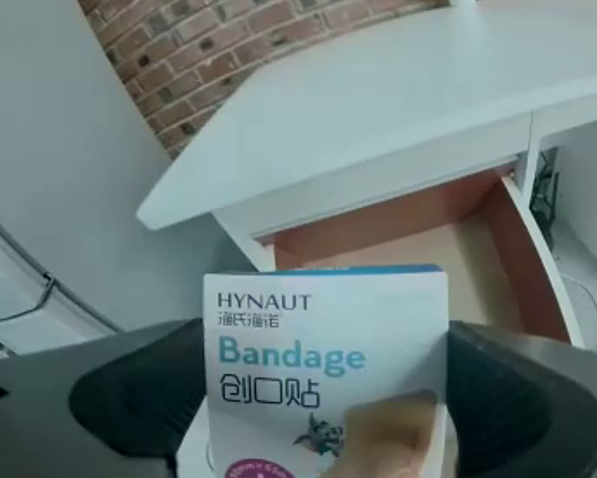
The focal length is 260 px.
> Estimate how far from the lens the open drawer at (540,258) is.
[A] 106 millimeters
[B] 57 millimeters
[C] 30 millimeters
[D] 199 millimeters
D
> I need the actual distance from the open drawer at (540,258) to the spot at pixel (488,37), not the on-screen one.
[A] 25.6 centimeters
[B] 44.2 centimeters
A
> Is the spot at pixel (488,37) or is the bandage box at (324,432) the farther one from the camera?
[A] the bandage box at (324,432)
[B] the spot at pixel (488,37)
B
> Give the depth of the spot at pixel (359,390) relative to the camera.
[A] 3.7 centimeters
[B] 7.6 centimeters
B
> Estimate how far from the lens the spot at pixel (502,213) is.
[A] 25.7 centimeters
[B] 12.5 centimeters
A
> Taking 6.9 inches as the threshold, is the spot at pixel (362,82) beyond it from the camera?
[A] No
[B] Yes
B
